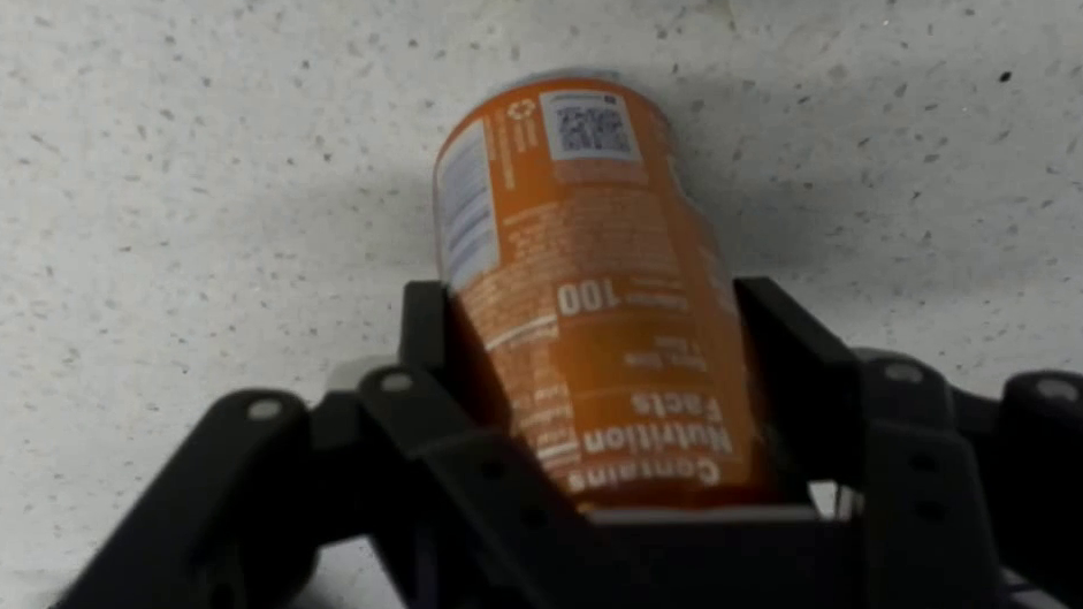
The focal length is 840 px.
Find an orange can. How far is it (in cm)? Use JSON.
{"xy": [595, 289], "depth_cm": 13.1}
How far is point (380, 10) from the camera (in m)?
0.165
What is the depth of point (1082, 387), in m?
0.116
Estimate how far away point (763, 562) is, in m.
0.090
